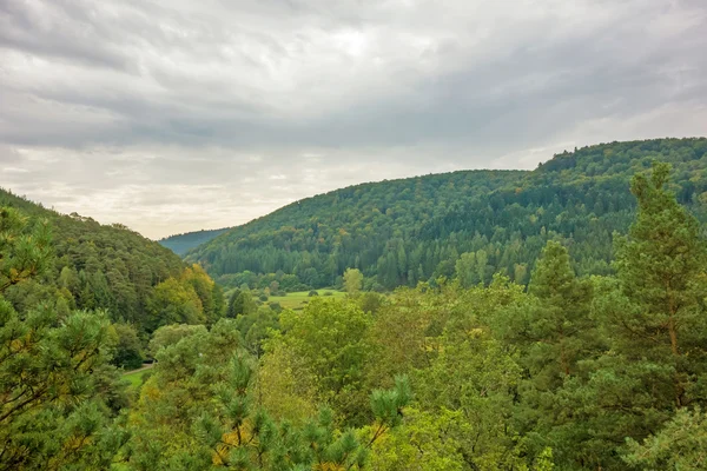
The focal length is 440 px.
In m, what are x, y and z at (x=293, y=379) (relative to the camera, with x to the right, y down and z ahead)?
(-3.14, 7.63, 23.09)

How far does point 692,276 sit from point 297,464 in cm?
1362

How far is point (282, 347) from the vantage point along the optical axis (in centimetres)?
2523

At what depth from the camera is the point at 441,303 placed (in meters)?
34.0

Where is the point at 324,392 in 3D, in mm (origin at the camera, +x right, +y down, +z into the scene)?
(-1671, 9103, 25297)

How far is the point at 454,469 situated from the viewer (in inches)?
515

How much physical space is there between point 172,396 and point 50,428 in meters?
16.0

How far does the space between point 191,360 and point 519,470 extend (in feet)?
53.7

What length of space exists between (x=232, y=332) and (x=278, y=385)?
4230mm

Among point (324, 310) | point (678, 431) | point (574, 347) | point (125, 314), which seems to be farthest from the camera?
point (125, 314)

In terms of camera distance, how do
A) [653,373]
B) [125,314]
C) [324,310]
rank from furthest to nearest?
[125,314], [324,310], [653,373]

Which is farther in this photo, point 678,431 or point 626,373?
point 626,373

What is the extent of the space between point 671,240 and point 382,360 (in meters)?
17.0

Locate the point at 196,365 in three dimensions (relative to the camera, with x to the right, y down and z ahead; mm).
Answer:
(-7979, 6604, 22172)

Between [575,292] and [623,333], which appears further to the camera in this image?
[575,292]

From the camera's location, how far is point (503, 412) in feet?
60.1

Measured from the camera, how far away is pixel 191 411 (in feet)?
68.1

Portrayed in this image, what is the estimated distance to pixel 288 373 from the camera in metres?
22.5

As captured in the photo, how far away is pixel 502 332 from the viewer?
21359 millimetres

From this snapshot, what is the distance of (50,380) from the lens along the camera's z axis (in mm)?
6664

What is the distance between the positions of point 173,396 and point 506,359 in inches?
642

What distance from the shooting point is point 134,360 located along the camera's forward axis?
6488cm

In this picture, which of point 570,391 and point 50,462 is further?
point 570,391
